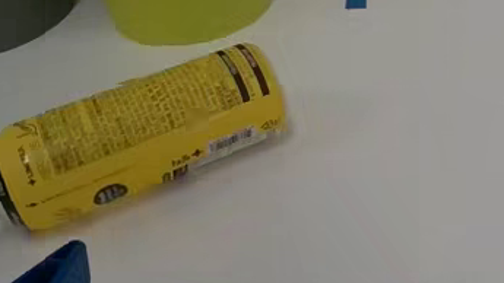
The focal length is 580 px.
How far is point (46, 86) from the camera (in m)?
0.468
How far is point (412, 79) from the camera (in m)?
0.426
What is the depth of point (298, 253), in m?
0.302
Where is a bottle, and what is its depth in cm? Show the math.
Pixel: (57, 167)
Endpoints: (92, 96), (129, 196)
Size in the image = sqrt((129 - 92)**2 + (196 - 96)**2) = 107 px
Real size ~ 6.1 cm
Depth = focal length * real size / size in the image = 580 * 6.1 / 107 = 33.1 cm
